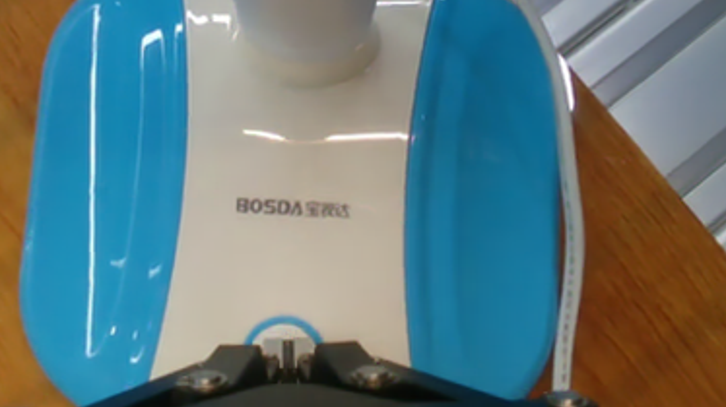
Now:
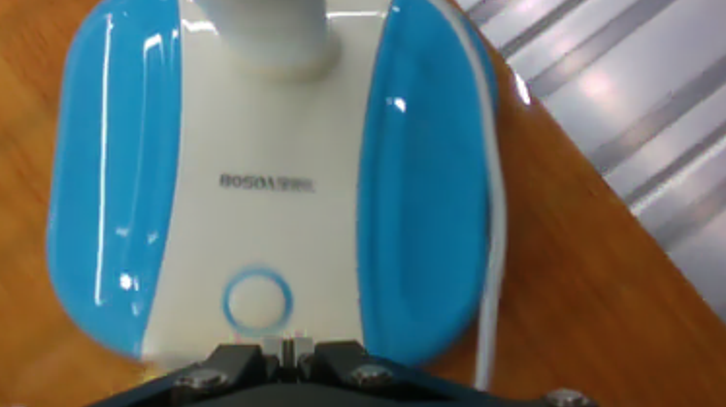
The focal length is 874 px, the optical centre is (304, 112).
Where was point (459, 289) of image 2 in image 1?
[524, 334]
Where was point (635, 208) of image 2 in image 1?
[720, 236]
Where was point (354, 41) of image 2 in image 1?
[394, 35]
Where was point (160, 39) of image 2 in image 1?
[160, 34]
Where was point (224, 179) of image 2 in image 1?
[240, 203]
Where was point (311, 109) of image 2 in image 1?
[346, 116]
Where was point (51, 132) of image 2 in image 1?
[26, 148]
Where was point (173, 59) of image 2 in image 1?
[177, 57]
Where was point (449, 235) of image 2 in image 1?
[511, 268]
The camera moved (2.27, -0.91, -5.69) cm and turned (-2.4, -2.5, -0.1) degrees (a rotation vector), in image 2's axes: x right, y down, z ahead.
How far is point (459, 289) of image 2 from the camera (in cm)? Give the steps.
Match in image 1: (524, 334)
Lens distortion: small
Corrected for the turn = (524, 334) rotated by (2.4, 2.5, 0.1) degrees = (562, 298)
Parallax in x = 562 - 459 = 103 px
Pixels from centre = 562 - 304 = 258 px
Depth = (focal length · move right - pixels from centre · move ahead) / parallax = (874 · 2.27 - 258 · (-5.69)) / 103 = (1983.98 - (-1468.02)) / 103 = 3452 / 103 = 33.5 cm
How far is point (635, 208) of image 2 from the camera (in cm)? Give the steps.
Match in image 1: (720, 236)
Lens distortion: small
Corrected for the turn = (720, 236) rotated by (2.4, 2.5, 0.1) degrees = (765, 202)
Parallax in x = 765 - 635 = 130 px
Pixels from centre = 765 - 304 = 461 px
Depth = (focal length · move right - pixels from centre · move ahead) / parallax = (874 · 2.27 - 461 · (-5.69)) / 130 = (1983.98 - (-2623.09)) / 130 = 4607.07 / 130 = 35.4 cm
